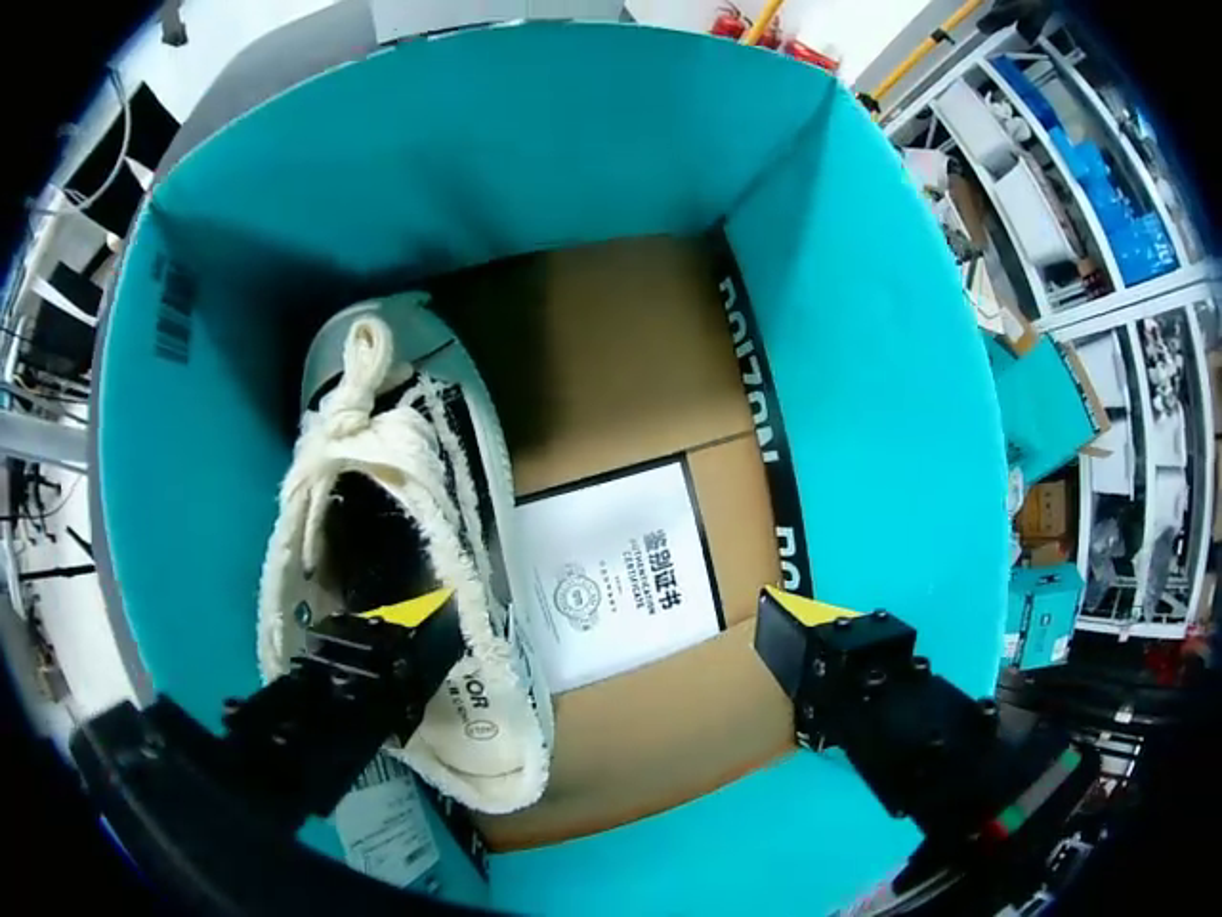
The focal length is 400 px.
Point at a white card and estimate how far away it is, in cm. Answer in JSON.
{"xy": [613, 572], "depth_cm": 21.9}
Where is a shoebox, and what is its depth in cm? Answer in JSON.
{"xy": [841, 381], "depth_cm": 16.7}
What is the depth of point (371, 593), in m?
0.13
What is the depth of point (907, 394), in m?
0.13
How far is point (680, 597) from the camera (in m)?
0.22
